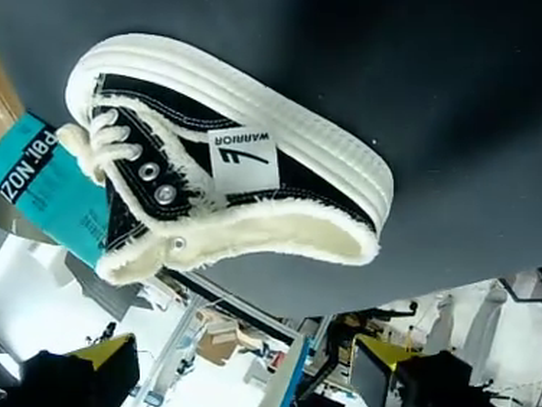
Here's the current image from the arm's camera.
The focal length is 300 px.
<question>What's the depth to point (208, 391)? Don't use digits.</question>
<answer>Two hundred sixty-nine centimetres.</answer>
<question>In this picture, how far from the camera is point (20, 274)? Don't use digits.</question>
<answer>Two hundred forty-nine centimetres.</answer>
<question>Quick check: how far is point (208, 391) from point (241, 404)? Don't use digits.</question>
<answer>Thirty-nine centimetres.</answer>
